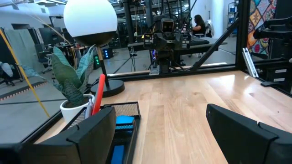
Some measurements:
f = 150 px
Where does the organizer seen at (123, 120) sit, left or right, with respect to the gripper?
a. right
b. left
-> b
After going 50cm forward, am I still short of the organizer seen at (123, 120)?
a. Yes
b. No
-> b
